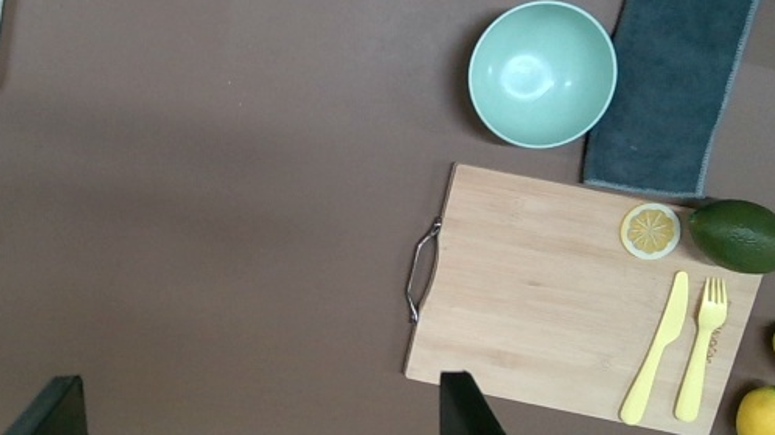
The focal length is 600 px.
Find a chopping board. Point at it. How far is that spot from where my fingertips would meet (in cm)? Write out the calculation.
Where the fingertips would meet: at (264, 382), depth ≈ 16.4 cm
Chopping board: at (537, 305), depth ≈ 61.9 cm
Ahead = object depth - fingertip depth = 61.9 - 16.4 = 45.5 cm
Right of the fingertips ≈ 25.2 cm
Down from the fingertips ≈ 8.6 cm
Total distance = √(ahead² + right² + down²) = √(45.5² + 25.2² + 8.6²) = 52.7 cm
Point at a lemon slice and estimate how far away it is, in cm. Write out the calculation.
Position in the image: (651, 227)
Edge pixels: (621, 231), (679, 231)
Span in pixels = 679 - 621 = 58 px
Real span ≈ 5.7 cm
Distance = focal length · real span / span in pixels = 600 · 5.7 / 58 = 59.0 cm
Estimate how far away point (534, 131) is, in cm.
57.6
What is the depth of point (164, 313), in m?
0.652
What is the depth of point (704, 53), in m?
0.581
